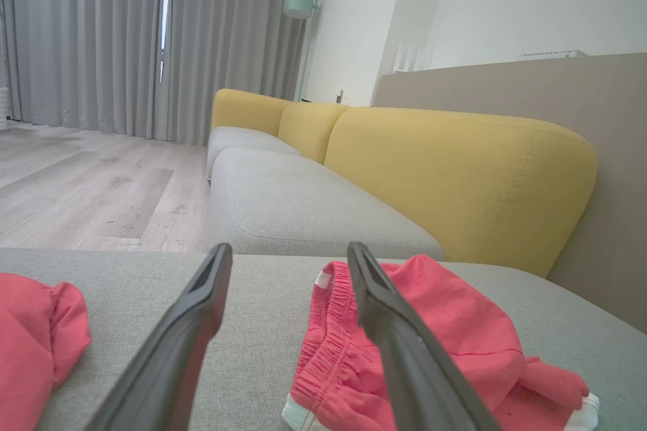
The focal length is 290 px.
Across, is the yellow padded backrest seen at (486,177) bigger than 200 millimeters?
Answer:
yes
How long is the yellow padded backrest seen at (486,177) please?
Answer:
My estimate is 110.4 centimeters.
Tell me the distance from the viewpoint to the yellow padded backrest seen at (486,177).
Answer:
That's 71.5 centimeters.
